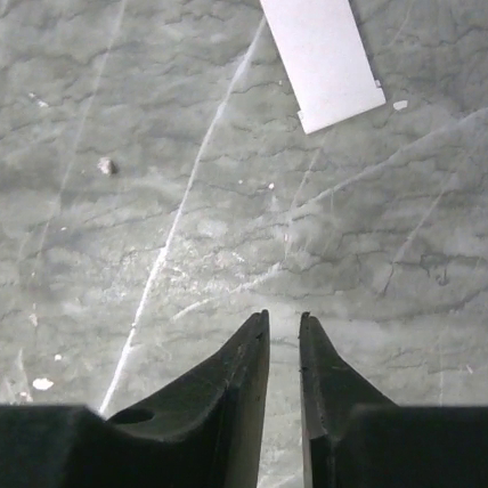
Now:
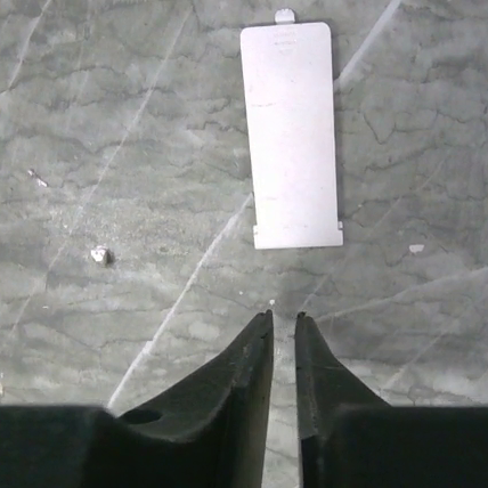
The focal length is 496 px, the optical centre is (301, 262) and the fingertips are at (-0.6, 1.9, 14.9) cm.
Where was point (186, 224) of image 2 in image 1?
[178, 120]
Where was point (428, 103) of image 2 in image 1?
out of view
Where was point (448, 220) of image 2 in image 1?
[426, 70]
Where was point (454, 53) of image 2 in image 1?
out of view
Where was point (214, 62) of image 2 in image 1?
out of view
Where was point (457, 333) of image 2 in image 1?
[458, 189]
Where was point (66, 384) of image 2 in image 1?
[93, 306]
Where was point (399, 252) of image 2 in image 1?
[384, 112]
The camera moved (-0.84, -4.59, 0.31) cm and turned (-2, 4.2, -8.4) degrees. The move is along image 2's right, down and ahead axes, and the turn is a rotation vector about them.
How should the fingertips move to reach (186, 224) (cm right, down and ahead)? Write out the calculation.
Same point in image 1: (178, 120)
Lens distortion: small
With the camera's turn undone = (178, 120) rotated by (2, -4.2, 8.4) degrees = (161, 78)
Shift in y = 78 - 224 = -146 px
Pixels from centre = 78 - 262 = -184 px
Depth = (focal length * move down - pixels from centre * move ahead) / shift = (496 * (-4.59) - (-184) * 0.31) / (-146) = (-2276.64 - (-57.04)) / (-146) = -2219.6 / (-146) = 15.2 cm
Right of the camera = (x - centre x) * depth / focal length = (186 - 301) * 15.2 / 496 = -3.5 cm
Down from the camera = (y - centre y) * depth / focal length = (224 - 262) * 15.2 / 496 = -1.2 cm
Offset = (right, down, depth) - fingertips = (-3.5, -1.2, 15.2) - (-0.6, 1.9, 14.9) = (-2.9, -3.1, 0.3) cm
Would the fingertips close on that exact spot? no
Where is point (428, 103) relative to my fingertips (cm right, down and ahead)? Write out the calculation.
Same point in image 1: out of view, so can't triangulate
Estimated depth: about 13.6 cm
Right of the camera = (x - centre x) * depth / focal length = (428 - 301) * 13.6 / 496 = 3.5 cm
Down from the camera = (y - centre y) * depth / focal length = (103 - 262) * 13.6 / 496 = -4.4 cm
Offset = (right, down, depth) - fingertips = (3.5, -4.4, 13.6) - (-0.6, 1.9, 14.9) = (4.1, -6.3, -1.3) cm
Would the fingertips close on that exact spot? no
